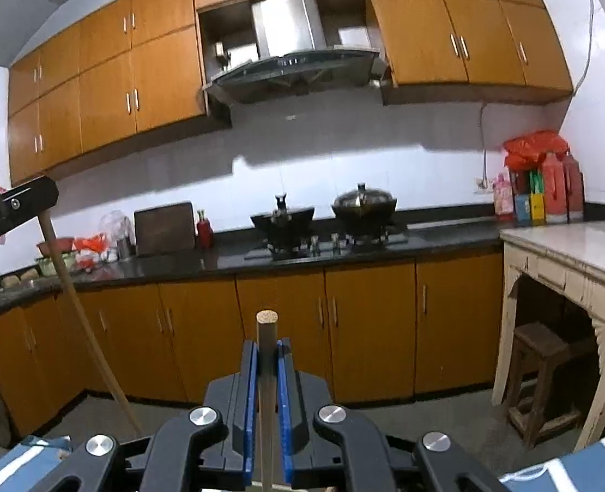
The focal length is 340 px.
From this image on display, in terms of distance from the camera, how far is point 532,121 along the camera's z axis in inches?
64.57

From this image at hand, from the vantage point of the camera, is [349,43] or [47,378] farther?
[349,43]

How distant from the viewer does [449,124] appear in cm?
172.0

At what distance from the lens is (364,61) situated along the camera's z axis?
4.528 feet

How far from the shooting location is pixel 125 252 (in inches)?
76.54

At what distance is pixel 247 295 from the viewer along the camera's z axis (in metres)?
1.404

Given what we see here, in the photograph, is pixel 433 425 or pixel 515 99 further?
pixel 515 99

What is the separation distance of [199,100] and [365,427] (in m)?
1.685

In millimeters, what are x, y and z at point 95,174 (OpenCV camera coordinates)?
(-1432, -523, 2003)

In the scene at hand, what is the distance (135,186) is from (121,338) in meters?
1.004

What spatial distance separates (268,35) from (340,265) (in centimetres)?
119.3

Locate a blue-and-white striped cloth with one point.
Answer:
[596, 489]

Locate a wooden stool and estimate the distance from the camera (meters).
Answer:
(541, 375), 0.883 meters

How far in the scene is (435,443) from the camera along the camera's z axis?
0.213 feet

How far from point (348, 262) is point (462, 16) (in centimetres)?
139.7

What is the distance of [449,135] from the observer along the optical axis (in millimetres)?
1730

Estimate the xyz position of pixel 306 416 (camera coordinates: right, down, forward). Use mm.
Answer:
(2, 44, 80)

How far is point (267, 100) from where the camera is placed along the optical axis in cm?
181.3

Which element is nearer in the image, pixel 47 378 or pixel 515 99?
pixel 47 378

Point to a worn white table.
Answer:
(596, 249)

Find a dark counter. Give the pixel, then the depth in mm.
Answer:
(432,238), 1410 mm
